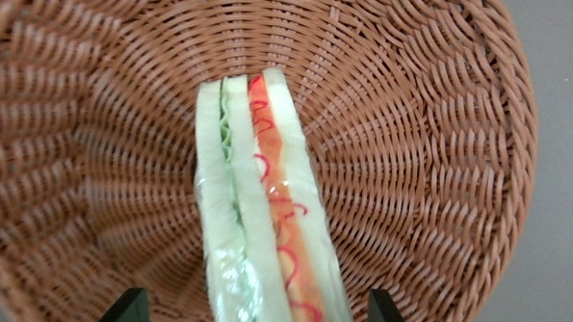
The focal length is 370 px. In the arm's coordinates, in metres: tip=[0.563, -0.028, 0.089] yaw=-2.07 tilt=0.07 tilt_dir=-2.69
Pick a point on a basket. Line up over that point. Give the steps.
Basket: pixel (422, 122)
Spot straight below the gripper: (260, 295)
Offset right in the image ≈ 0.100 m
Offset up in the image ≈ 0.068 m
Image right, in the arm's axes = (cos(yaw), sin(yaw)) = (cos(-2.07), sin(-2.07)) = (-0.479, -0.878)
Image up, in the arm's axes = (-sin(yaw), cos(yaw)) = (0.878, -0.479)
Move = offset right × image right + offset up × image up = 0.100 × (-0.479, -0.878) + 0.068 × (0.878, -0.479) = (0.012, -0.120) m
New position = tip + move = (0.563, -0.028) + (0.012, -0.120) = (0.575, -0.148) m
Length of the move = √(0.012² + (-0.120)²) = 0.121 m
Already lined up (within 0.02 m)? 0.121 ≥ 0.02, so no
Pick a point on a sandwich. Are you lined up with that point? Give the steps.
Sandwich: pixel (266, 228)
Spot straight below the gripper: (260, 295)
Offset right in the image ≈ 0.003 m
Offset up in the image ≈ 0.034 m
Image right, in the arm's axes = (cos(yaw), sin(yaw)) = (cos(-2.07), sin(-2.07)) = (-0.479, -0.878)
Image up, in the arm's axes = (-sin(yaw), cos(yaw)) = (0.878, -0.479)
Move = offset right × image right + offset up × image up = 0.003 × (-0.479, -0.878) + 0.034 × (0.878, -0.479) = (0.028, -0.019) m
New position = tip + move = (0.563, -0.028) + (0.028, -0.019) = (0.591, -0.047) m
Length of the move = √(0.028² + (-0.019)²) = 0.034 m
Lined up (within 0.02 m)? 0.034 ≥ 0.02, so no
